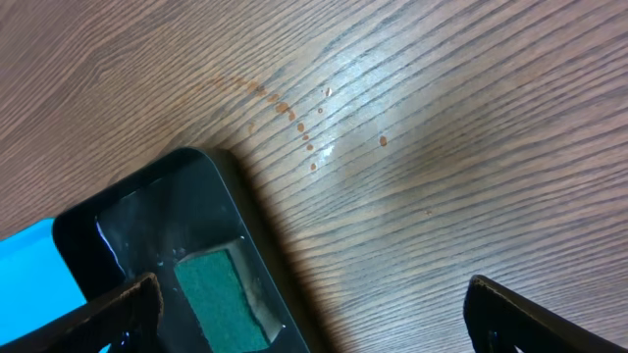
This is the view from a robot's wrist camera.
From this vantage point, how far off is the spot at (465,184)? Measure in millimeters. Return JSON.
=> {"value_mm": 224}
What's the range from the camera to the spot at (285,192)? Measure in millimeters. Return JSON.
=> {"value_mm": 260}
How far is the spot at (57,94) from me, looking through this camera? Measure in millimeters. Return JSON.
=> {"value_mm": 299}
